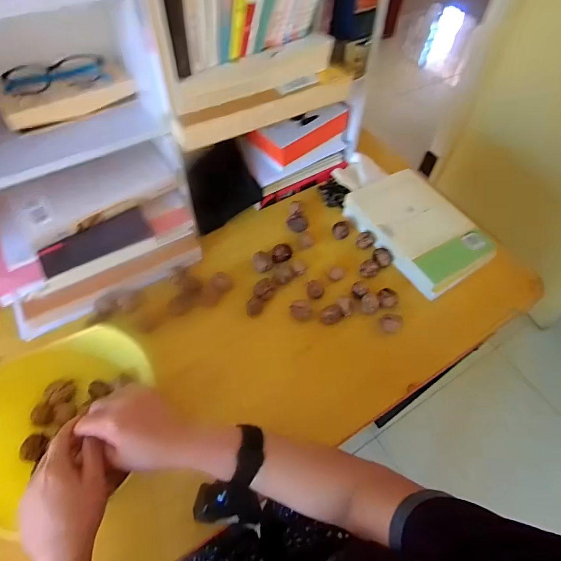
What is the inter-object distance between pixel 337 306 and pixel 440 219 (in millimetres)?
293

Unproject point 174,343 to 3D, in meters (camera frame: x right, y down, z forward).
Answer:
(-0.162, 0.096, 0.553)

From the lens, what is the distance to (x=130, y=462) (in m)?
0.37

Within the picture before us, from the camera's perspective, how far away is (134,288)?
59.8cm

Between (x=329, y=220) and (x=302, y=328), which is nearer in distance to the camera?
(x=302, y=328)

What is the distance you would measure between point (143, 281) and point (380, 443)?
929 mm

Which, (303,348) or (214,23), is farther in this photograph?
(303,348)

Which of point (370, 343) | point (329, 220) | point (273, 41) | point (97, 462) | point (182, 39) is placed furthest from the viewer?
point (329, 220)

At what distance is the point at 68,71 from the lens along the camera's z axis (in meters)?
0.49

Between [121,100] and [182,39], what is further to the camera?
[121,100]

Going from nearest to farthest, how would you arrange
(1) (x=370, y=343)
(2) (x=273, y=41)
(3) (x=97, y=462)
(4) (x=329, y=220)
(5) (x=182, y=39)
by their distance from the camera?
(3) (x=97, y=462), (5) (x=182, y=39), (2) (x=273, y=41), (1) (x=370, y=343), (4) (x=329, y=220)

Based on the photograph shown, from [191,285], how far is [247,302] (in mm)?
99

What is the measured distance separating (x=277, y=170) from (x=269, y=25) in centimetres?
23.0

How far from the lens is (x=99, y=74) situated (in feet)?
1.64

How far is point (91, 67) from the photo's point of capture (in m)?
0.50

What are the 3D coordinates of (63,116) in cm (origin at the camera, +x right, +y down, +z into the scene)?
(-29.6, -22.3, 49.8)

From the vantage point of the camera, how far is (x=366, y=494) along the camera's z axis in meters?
0.36

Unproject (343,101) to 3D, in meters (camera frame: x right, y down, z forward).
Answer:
(0.119, -0.336, 0.680)

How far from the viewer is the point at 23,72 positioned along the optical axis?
48.1 cm

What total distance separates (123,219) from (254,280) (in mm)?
222

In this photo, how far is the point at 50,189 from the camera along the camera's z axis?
506 mm

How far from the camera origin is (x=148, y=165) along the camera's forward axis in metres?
0.56

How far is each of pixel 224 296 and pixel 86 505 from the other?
33.1cm
